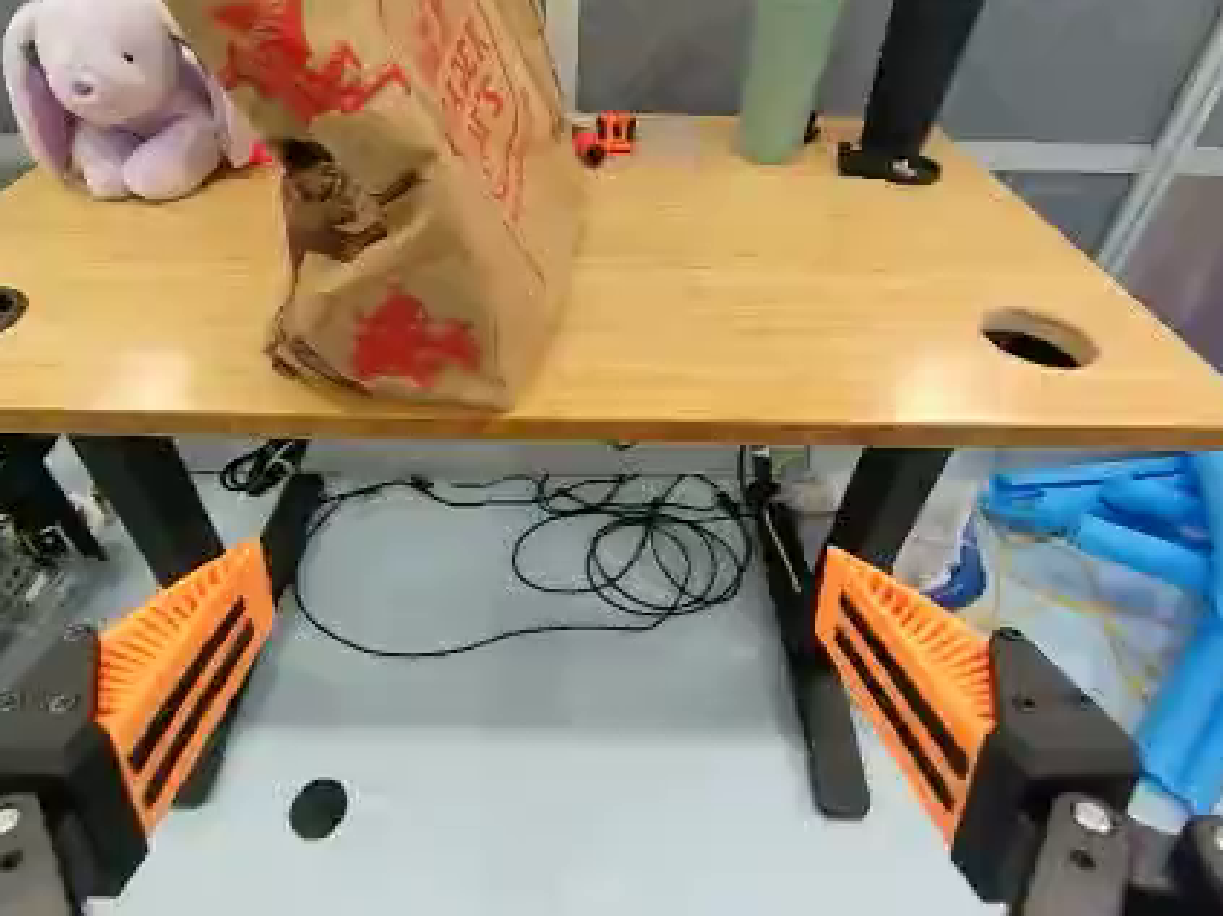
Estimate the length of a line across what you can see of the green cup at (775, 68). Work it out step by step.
True size ≈ 8.1 cm
Opposite edges: (746, 64), (823, 77)
Size in pixels = √((823 - 746)² + (77 - 64)²) = 78 px
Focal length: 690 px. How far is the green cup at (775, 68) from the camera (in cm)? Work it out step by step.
Distance = focal length · true size / size in pixels = 690 · 8.1 / 78 = 71.7 cm
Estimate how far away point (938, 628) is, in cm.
14.1
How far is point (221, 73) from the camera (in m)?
0.30
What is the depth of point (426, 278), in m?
0.38
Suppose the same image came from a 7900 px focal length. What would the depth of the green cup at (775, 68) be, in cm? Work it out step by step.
Distance = focal length · true size / size in pixels = 7900 · 8.1 / 78 = 820.4 cm
